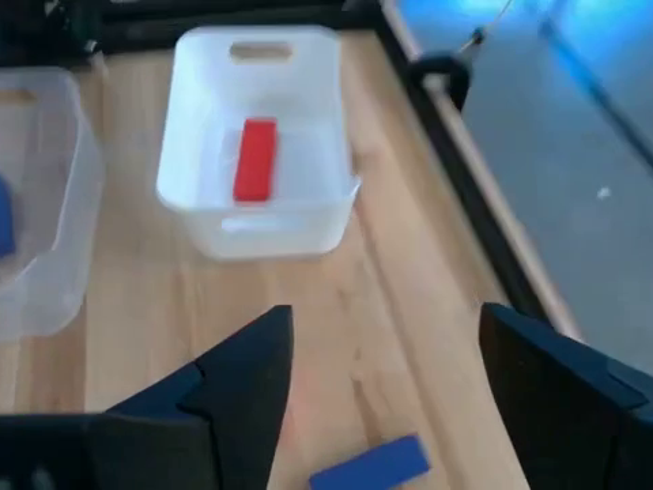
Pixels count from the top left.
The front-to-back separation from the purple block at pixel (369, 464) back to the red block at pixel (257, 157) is 5.0 inches.
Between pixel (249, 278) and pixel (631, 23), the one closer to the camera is pixel (249, 278).
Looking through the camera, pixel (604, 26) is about 87.0 inches away.
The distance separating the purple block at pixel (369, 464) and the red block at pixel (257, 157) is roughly 10.5 inches.
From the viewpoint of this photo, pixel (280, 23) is 20.8 inches away.
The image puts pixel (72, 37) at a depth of 18.2 inches.
